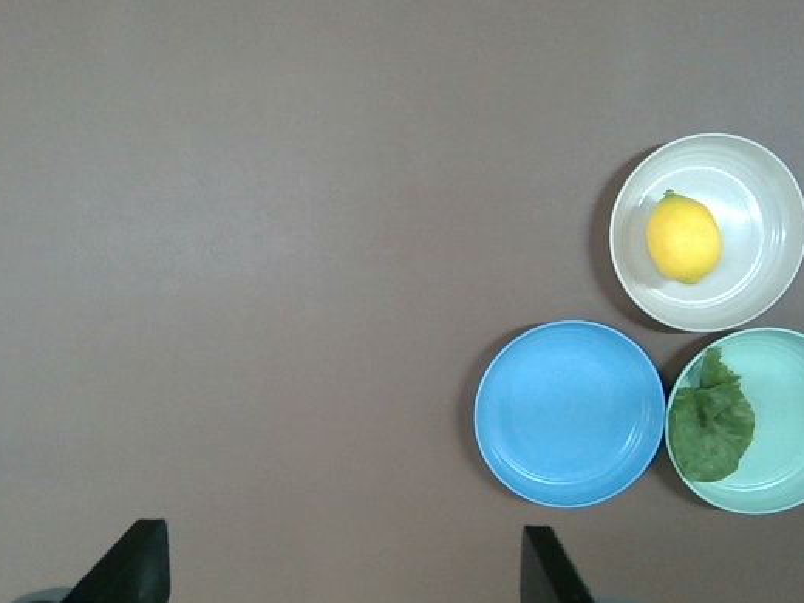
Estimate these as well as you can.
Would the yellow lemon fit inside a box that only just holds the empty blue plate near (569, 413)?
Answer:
yes
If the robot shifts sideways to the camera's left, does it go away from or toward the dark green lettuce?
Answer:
away from
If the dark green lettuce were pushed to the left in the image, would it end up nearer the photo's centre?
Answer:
yes
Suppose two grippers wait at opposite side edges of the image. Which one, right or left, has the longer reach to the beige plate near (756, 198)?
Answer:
left
